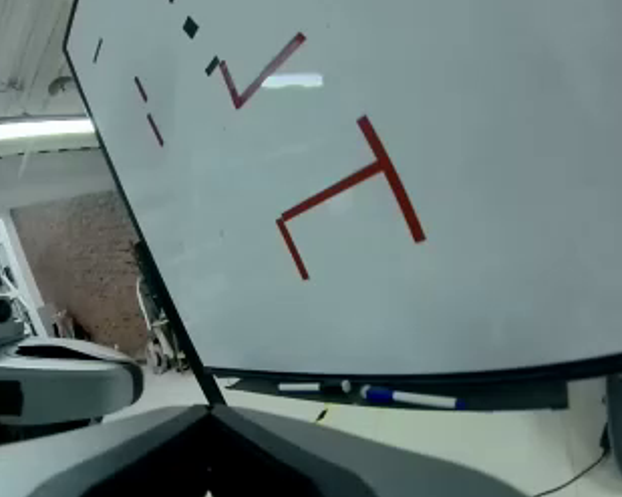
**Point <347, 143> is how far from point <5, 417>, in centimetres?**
It's about 32.8 centimeters.

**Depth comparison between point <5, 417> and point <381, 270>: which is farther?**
Point <381, 270> is the more distant one.

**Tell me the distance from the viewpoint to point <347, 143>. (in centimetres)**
The depth is 28.9 centimeters.

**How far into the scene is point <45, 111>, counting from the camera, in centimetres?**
Estimated at 181.5 centimeters.

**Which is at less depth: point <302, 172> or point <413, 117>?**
point <413, 117>

